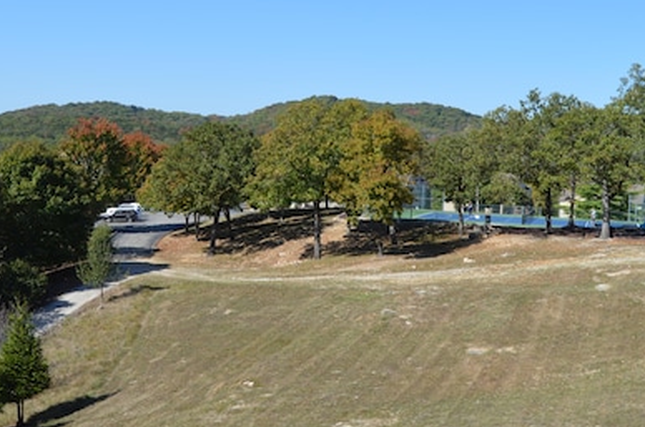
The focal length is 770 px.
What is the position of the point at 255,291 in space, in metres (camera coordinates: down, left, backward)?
(4.08, 3.52, -40.94)

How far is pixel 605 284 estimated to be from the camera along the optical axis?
32.9m

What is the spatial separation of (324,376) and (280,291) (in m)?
13.9

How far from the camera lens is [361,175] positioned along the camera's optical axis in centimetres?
5181

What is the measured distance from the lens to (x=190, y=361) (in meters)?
31.5

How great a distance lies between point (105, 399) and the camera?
96.3ft

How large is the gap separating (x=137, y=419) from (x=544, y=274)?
20548 mm

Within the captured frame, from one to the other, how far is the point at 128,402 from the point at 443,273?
1983cm

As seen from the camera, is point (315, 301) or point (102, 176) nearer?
point (315, 301)

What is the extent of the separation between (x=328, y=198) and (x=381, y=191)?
236 inches

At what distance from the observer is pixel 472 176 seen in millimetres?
54453

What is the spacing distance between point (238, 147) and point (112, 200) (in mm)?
18666

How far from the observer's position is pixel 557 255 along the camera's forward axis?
44.0 m

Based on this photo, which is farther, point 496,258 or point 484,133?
point 484,133

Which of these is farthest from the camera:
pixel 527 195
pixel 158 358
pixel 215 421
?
pixel 527 195

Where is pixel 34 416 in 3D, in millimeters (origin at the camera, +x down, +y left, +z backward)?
(7469, 10649, -29267)

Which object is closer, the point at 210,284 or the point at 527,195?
the point at 210,284

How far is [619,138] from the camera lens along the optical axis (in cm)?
4586

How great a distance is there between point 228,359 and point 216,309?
8.10 metres

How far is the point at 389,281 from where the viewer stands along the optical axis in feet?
132

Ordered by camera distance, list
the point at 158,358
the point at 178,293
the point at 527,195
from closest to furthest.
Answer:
1. the point at 158,358
2. the point at 178,293
3. the point at 527,195

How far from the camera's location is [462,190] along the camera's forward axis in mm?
56233

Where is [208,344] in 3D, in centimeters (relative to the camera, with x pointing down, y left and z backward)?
(555, 482, -3328)
